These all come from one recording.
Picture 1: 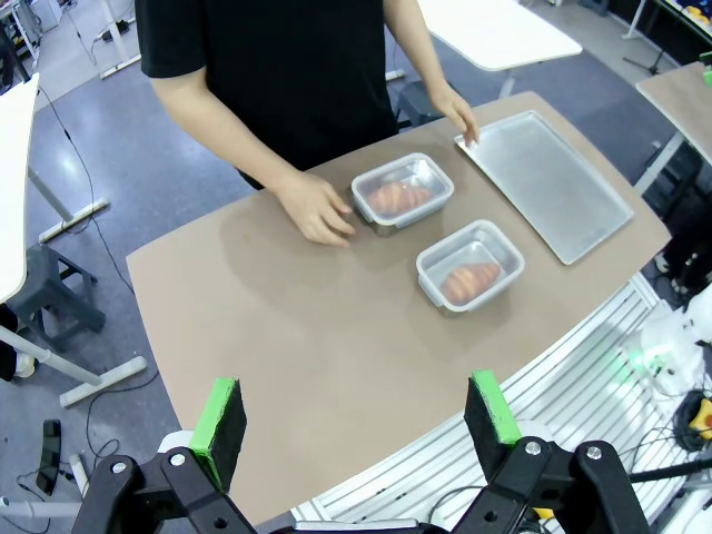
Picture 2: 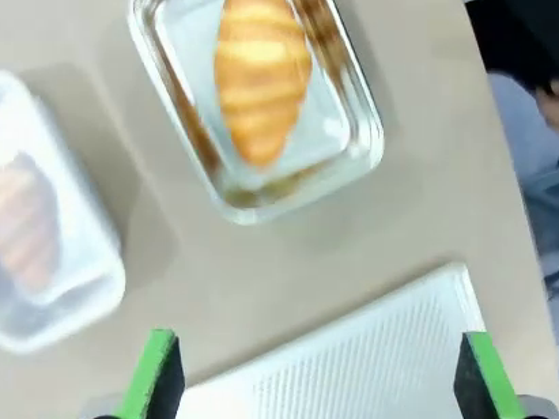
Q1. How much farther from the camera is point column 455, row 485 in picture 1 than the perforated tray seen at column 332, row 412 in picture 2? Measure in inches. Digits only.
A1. 10.0

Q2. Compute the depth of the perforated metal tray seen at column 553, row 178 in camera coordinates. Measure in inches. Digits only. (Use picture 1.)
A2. 35.2

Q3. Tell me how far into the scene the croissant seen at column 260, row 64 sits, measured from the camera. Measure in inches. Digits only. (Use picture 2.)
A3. 12.4

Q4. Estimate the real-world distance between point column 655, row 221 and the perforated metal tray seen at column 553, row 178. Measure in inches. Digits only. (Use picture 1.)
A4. 12.7

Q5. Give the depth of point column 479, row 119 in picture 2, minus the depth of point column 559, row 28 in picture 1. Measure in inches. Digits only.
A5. -103.0

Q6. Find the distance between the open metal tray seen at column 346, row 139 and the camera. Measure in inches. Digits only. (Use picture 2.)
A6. 15.0

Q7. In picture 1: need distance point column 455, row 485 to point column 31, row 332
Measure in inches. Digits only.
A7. 81.2

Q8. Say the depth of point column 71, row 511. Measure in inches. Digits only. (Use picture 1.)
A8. 41.2

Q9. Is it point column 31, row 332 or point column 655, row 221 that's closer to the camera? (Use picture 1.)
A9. point column 655, row 221

